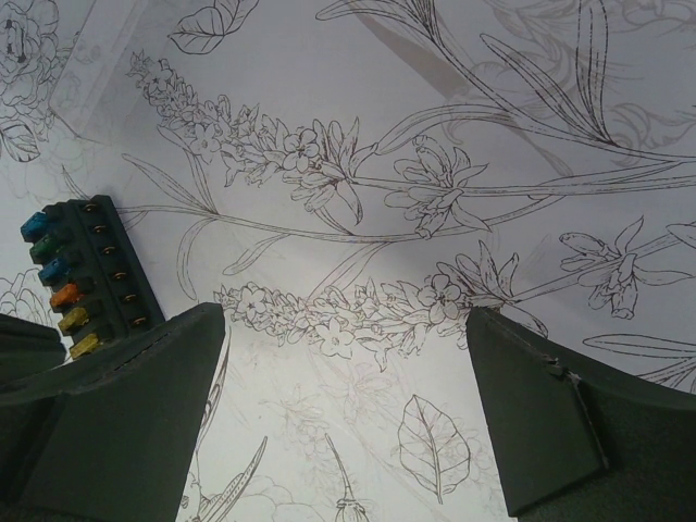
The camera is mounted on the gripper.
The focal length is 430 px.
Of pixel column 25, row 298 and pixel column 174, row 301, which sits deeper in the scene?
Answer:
pixel column 25, row 298
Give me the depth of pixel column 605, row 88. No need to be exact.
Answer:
roughly 166 mm
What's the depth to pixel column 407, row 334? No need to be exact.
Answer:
roughly 199 mm
